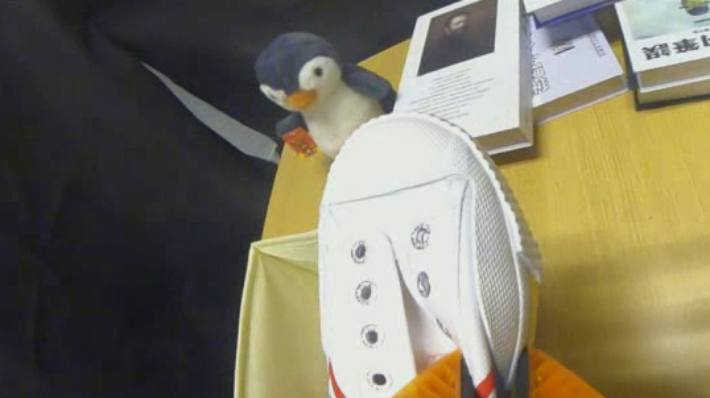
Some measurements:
point-to-point distance the penguin toy located at (318, 88)–the surface at (281, 38): 89 mm
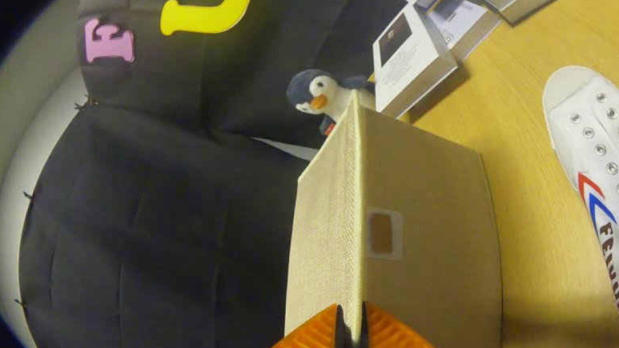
point-to-point distance the surface at (183, 158)–the toy penguin located at (319, 95): 764 mm
